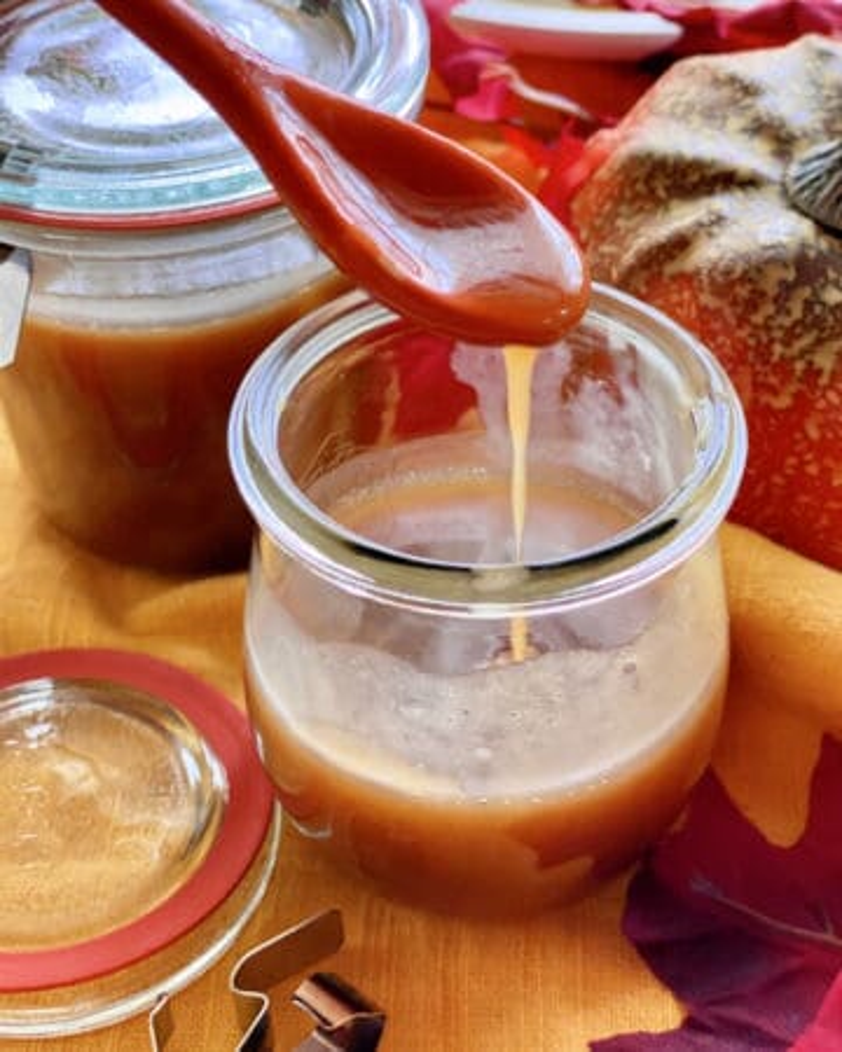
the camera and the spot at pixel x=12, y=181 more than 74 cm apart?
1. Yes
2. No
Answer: 2
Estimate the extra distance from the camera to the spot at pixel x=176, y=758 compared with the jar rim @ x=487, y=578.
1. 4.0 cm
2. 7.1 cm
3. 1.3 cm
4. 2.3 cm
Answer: 2
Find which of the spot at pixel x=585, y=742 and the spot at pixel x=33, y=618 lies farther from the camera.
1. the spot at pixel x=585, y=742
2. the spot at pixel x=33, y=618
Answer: 2
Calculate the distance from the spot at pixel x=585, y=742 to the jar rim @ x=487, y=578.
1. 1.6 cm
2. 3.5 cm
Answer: 2
